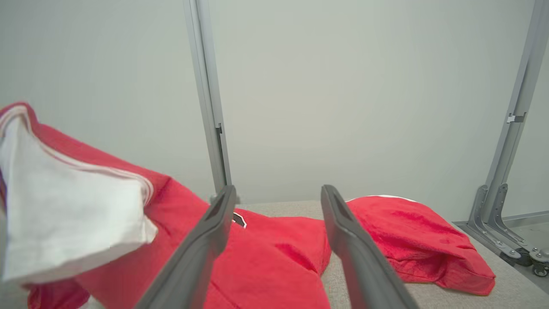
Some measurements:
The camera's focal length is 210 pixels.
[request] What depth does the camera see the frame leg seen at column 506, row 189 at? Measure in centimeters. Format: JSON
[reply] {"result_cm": 76.0}
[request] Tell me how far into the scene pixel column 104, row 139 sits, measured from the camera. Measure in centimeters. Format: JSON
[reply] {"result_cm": 71.5}
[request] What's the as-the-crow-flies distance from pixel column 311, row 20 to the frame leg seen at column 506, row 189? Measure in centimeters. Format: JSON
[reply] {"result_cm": 93.5}
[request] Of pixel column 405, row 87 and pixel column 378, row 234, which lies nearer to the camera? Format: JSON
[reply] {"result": "pixel column 378, row 234"}
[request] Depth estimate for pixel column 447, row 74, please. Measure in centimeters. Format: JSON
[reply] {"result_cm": 65.2}
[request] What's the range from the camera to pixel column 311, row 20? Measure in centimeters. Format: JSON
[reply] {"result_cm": 61.1}
